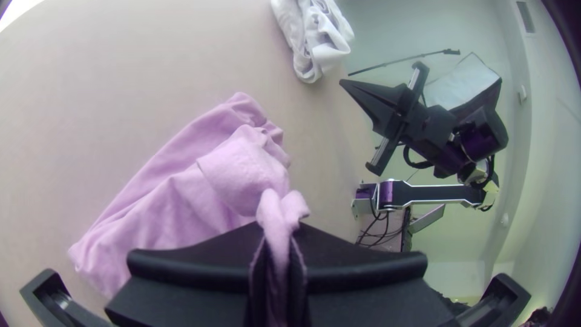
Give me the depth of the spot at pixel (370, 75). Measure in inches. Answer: 53.9 inches.
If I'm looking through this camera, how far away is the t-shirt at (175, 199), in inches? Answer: 7.2 inches.
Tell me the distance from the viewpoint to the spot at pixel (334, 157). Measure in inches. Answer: 18.3 inches.
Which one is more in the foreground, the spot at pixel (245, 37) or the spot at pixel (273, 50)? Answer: The spot at pixel (245, 37).
